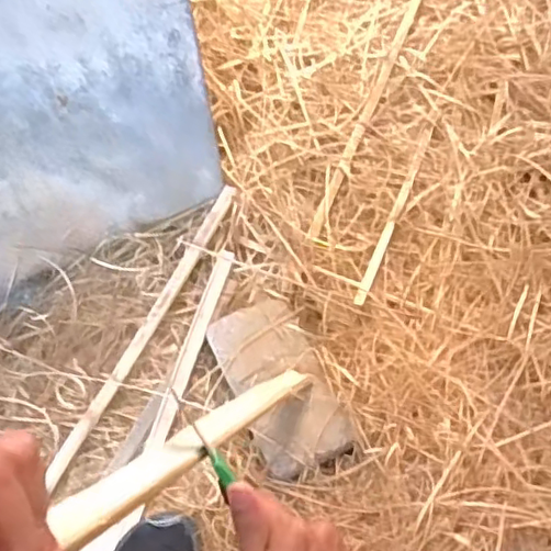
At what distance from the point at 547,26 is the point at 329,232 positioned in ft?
1.639

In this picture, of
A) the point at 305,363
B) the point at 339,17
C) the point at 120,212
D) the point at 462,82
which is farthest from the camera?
the point at 339,17

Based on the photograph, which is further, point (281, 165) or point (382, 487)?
point (281, 165)

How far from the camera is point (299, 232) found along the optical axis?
916 millimetres

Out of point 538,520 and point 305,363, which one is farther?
point 305,363

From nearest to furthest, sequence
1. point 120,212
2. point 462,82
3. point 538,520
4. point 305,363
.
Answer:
point 538,520 → point 305,363 → point 120,212 → point 462,82

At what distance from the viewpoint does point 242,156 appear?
97.2cm

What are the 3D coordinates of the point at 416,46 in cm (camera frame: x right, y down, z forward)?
(22.5, -36.2, 107.4)

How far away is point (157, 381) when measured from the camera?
0.859 m

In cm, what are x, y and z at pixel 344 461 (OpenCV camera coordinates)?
(7.8, 21.3, 75.0)

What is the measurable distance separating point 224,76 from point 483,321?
53.2 centimetres

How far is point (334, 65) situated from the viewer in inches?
42.68

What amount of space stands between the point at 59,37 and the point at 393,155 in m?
0.497

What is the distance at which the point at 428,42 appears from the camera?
1.072 m

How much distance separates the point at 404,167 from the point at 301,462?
0.468m

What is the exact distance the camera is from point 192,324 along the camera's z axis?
0.884 metres

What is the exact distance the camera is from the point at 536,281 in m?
0.846

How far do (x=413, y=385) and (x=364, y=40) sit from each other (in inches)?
24.67

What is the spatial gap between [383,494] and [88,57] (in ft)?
1.810

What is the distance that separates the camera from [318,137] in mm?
998

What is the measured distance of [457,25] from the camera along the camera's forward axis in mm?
1074

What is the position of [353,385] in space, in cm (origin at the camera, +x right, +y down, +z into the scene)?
(9.1, 12.8, 76.8)

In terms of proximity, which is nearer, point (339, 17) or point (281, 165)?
point (281, 165)
